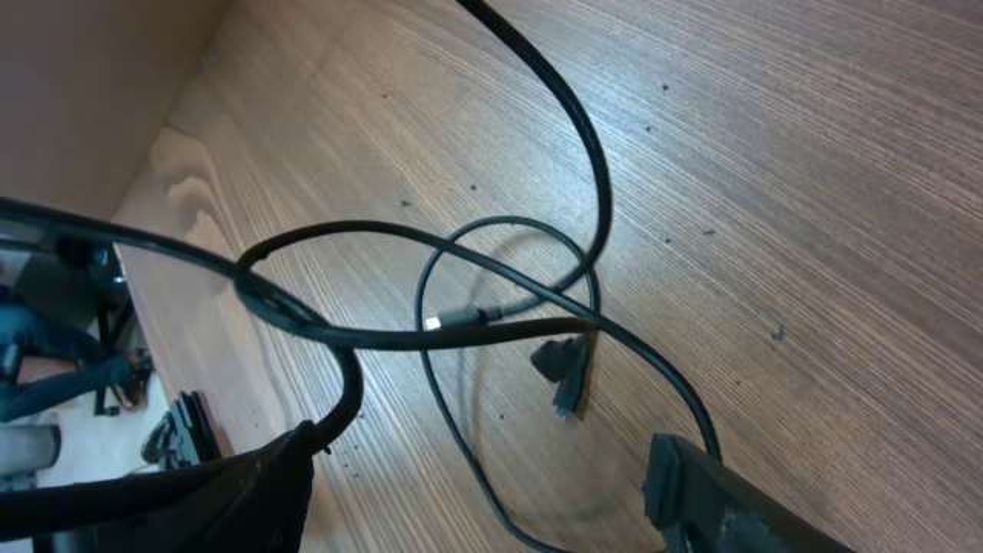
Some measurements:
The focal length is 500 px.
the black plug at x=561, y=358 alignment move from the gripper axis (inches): 1.9 to the right, 4.7 down
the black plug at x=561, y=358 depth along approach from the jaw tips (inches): 8.4
